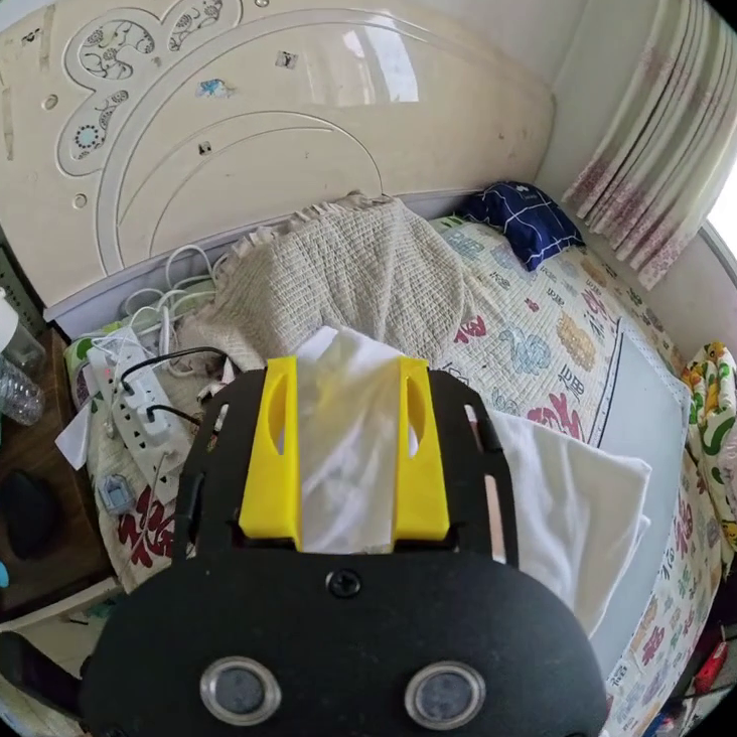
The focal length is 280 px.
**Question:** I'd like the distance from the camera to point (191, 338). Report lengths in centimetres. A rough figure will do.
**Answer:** 43 cm

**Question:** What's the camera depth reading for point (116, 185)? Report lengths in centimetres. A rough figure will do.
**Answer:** 30 cm

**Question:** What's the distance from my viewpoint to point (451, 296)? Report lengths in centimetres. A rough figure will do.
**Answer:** 53 cm

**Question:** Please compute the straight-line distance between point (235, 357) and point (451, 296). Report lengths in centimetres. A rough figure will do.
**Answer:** 41 cm

